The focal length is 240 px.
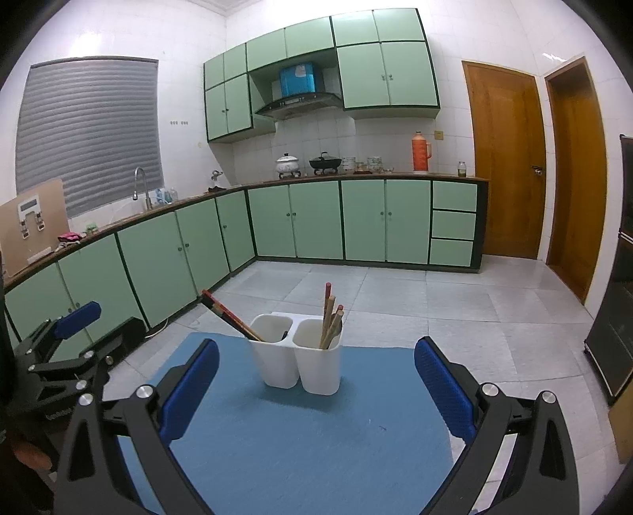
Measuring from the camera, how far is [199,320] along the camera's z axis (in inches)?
60.05

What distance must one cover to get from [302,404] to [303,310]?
47.53 inches

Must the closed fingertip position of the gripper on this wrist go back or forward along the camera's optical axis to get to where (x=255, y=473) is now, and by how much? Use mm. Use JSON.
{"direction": "forward", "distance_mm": 117}

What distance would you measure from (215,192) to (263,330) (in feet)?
5.97

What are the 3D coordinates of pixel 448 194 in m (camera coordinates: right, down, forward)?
(1.008, -0.579, 1.599)

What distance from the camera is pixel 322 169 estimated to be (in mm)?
2133

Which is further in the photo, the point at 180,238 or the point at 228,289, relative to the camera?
the point at 228,289

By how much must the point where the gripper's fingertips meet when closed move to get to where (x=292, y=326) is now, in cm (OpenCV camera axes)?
(-3.9, 5.3, 24.7)

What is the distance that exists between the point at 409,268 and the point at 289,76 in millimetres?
2167

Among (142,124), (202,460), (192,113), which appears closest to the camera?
(202,460)

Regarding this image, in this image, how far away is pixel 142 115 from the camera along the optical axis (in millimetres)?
1412

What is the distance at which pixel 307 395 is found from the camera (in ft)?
1.27

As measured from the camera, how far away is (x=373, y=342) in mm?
1221

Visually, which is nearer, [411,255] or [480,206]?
[480,206]

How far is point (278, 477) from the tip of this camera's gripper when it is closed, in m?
0.28

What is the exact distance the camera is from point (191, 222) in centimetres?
162.6

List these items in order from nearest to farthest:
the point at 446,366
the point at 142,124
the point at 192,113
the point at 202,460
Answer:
the point at 446,366 < the point at 202,460 < the point at 142,124 < the point at 192,113

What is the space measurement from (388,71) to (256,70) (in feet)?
4.19

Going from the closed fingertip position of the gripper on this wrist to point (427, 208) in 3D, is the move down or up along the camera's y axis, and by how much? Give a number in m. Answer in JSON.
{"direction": "up", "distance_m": 0.512}

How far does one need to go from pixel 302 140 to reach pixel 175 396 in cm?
270.0

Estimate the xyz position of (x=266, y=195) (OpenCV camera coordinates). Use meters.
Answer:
(-0.475, -0.693, 2.170)

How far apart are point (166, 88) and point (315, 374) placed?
2.73 metres

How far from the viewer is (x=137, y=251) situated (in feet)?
4.01

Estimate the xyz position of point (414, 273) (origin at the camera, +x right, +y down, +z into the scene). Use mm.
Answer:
(803, 26, 1905)

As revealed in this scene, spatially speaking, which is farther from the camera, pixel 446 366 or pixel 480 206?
pixel 480 206

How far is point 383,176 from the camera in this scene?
1.74m

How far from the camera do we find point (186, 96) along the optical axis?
5.926ft
